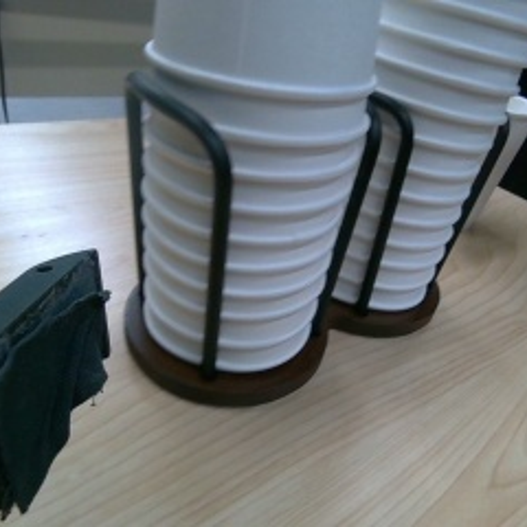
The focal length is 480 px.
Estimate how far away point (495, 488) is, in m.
0.20
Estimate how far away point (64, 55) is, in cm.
145.7
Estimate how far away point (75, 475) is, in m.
0.18
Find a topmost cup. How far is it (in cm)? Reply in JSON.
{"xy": [288, 45], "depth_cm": 14.3}
